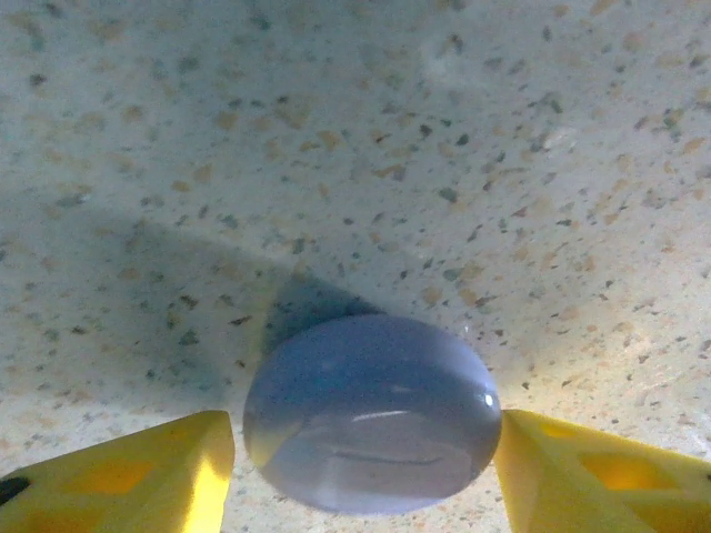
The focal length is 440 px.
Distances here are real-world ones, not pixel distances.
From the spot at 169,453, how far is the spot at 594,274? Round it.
About 8 cm
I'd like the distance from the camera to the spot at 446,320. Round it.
About 9 cm
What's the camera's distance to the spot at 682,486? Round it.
About 6 cm
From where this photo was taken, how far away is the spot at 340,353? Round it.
About 7 cm
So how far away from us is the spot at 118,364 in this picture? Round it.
About 9 cm
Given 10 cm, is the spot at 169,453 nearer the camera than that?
Yep
